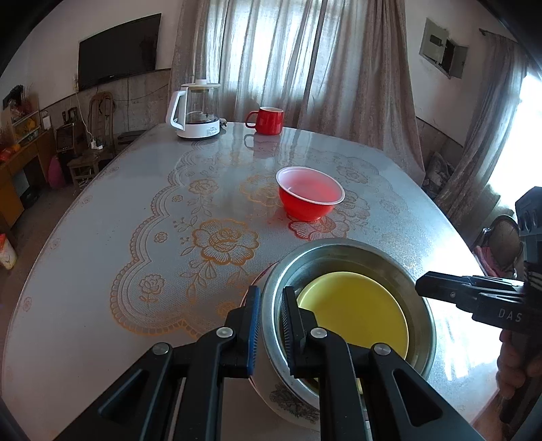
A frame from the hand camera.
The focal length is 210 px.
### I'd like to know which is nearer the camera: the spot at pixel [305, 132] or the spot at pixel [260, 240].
The spot at pixel [260, 240].

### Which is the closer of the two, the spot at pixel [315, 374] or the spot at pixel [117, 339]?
The spot at pixel [315, 374].

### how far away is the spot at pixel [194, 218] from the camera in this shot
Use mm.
Roughly 300 millimetres.

